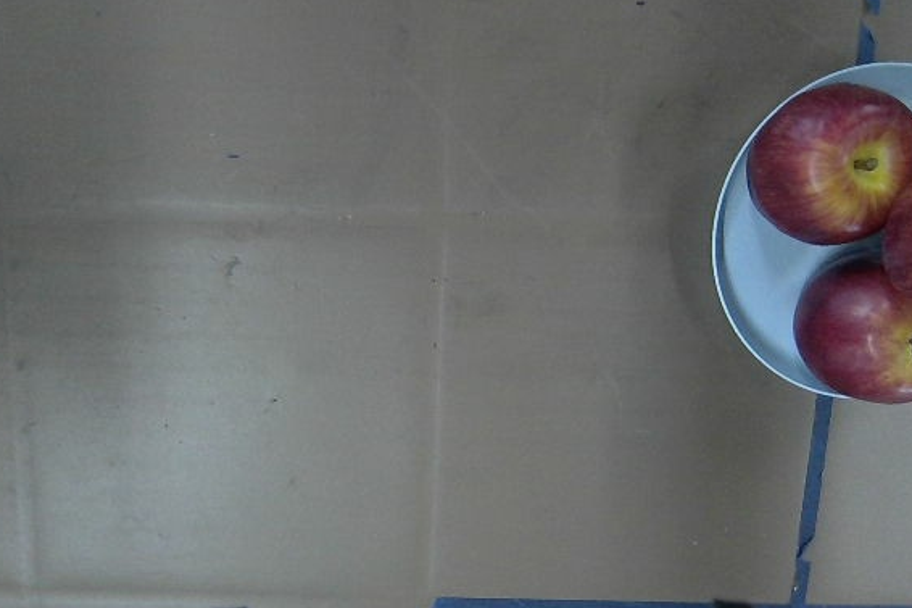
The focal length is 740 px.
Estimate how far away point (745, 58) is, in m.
0.412
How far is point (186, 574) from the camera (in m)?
0.460
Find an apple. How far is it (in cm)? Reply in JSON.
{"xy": [840, 150], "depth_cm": 35.3}
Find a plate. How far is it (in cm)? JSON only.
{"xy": [764, 268], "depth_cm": 42.7}
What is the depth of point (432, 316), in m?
0.435
